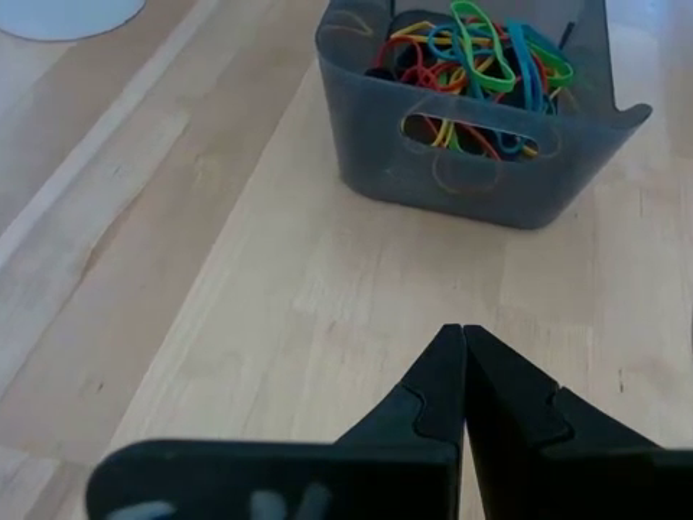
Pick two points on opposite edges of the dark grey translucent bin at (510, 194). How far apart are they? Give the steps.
Physical size ≈ 13.1 cm
Edge pixels: (329, 114), (650, 114)
Apparent size = 650 − 329 = 321 px
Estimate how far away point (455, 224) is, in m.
0.24
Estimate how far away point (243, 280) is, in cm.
21.6
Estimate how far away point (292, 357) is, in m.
0.20
